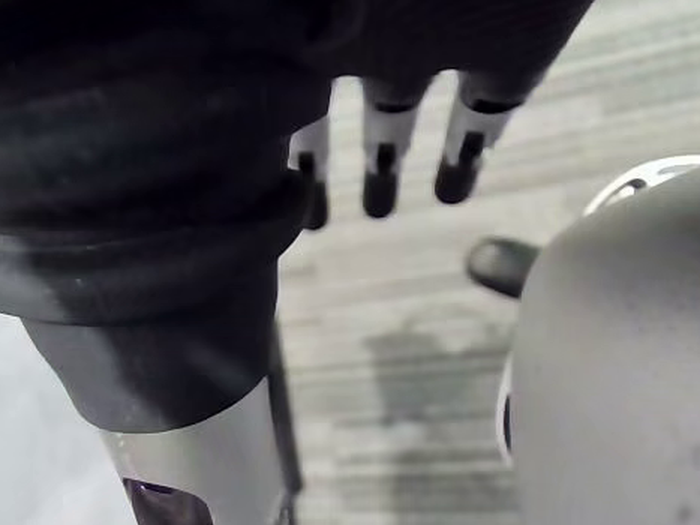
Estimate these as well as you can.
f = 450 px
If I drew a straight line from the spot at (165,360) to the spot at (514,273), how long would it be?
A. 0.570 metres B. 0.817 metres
A
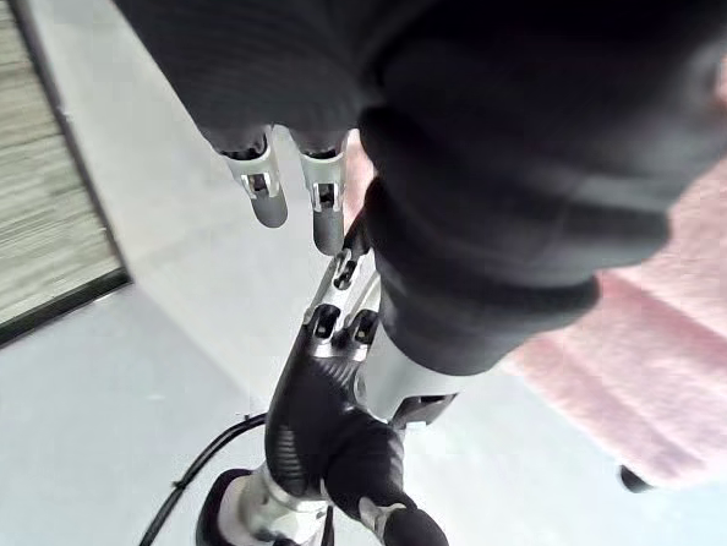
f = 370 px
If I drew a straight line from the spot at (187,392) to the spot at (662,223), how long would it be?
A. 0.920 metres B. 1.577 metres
A
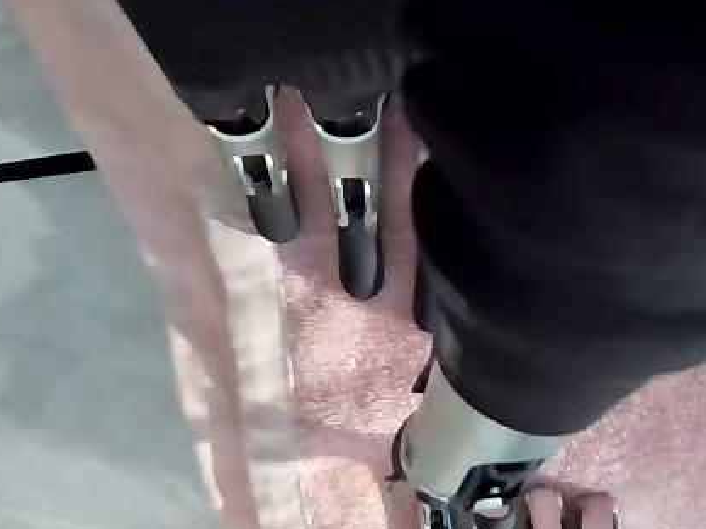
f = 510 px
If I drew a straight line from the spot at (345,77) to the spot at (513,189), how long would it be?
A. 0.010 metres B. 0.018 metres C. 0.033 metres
C
